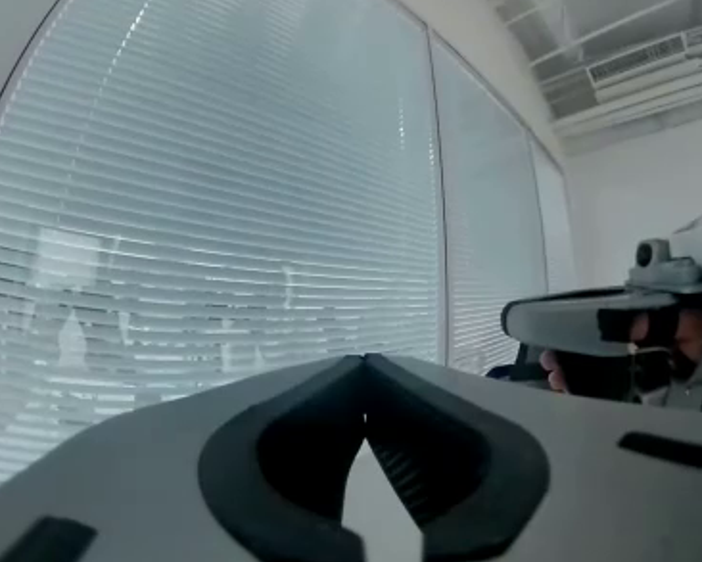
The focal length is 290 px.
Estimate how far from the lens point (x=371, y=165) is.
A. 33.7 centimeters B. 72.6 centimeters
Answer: B
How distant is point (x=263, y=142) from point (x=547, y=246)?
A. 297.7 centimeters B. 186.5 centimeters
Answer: B
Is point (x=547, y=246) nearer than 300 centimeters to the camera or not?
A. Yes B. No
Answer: A
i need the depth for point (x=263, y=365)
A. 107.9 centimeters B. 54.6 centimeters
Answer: B
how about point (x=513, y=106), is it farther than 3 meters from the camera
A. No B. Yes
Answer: A
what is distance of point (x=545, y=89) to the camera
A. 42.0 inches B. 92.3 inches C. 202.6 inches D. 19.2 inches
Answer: B
